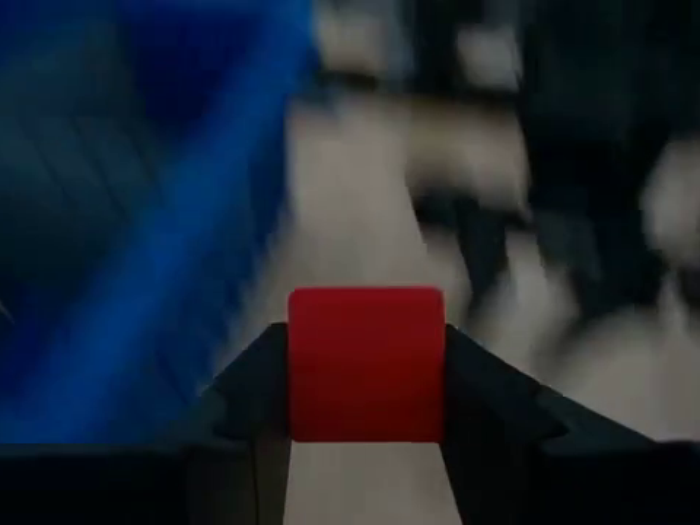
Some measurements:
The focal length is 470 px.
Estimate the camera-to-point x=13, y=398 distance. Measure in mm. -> 341 mm
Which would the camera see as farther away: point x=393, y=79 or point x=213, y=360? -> point x=393, y=79
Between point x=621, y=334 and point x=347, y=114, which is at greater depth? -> point x=347, y=114
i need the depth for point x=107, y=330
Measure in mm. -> 180 mm
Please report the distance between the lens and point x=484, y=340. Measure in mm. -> 408 mm
